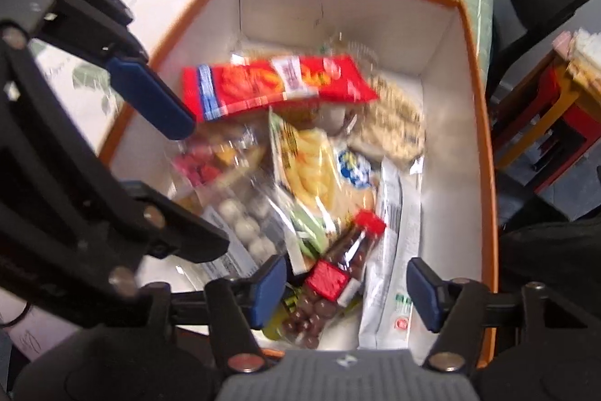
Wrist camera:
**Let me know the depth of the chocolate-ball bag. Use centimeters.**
About 20.2 centimetres from the camera.

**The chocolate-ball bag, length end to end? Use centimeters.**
Roughly 9.9 centimetres.

